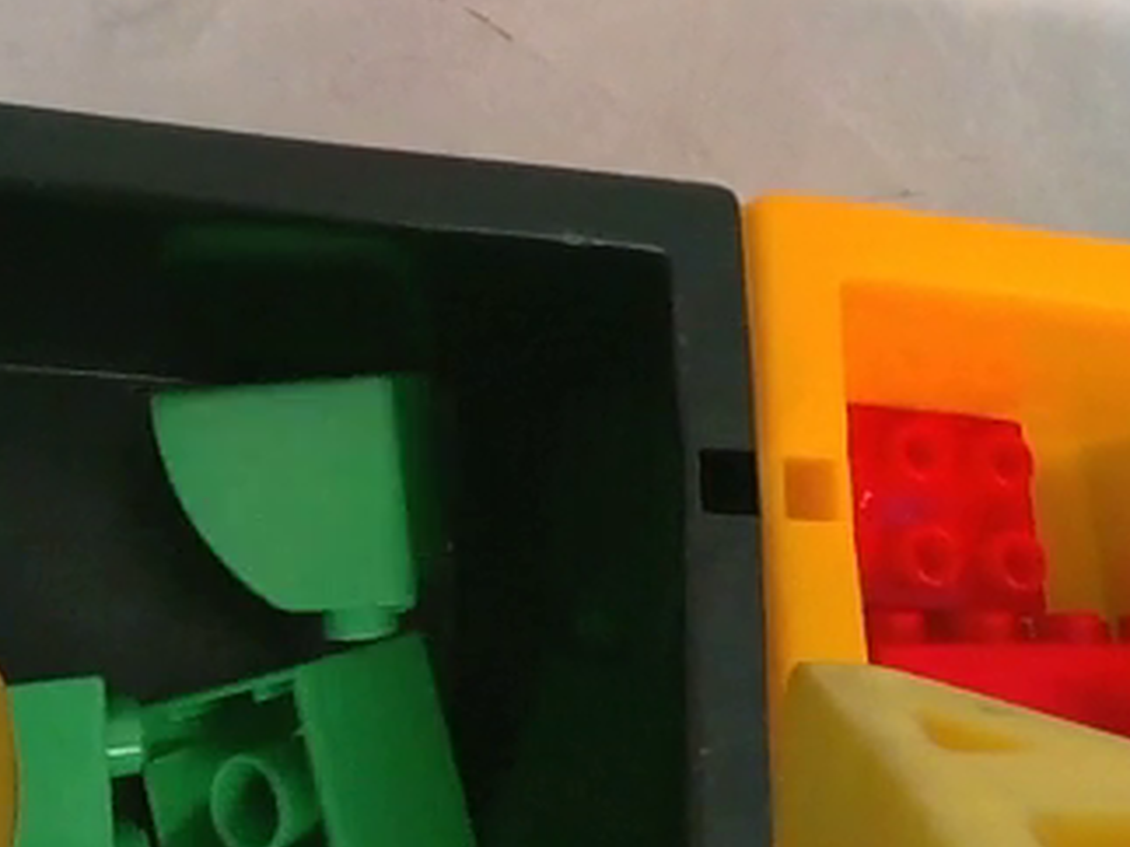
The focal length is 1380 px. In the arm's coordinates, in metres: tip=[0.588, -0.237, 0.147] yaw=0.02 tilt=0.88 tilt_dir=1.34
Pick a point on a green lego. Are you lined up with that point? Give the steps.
Green lego: pixel (309, 810)
Where the gripper would land if lowered straight down: (179, 761)
Offset right in the picture ~ 0.015 m
Offset up in the picture ~ -0.006 m
Picture right, in the arm's axes = (cos(yaw), sin(yaw)) = (cos(0.02), sin(0.02)) = (1.000, 0.020)
Picture up, in the arm's axes = (-sin(yaw), cos(yaw)) = (-0.020, 1.000)
Move = offset right * picture right + offset up * picture up = 0.015 * (1.000, 0.020) + (-0.006) * (-0.020, 1.000) = (0.015, -0.006) m
Goal = tip + move = (0.588, -0.237) + (0.015, -0.006) = (0.603, -0.243) m
Distance to move = sqrt(0.015**2 + (-0.006)**2) = 0.016 m
Lined up (within 0.02 m)? 0.016 < 0.02, so yes
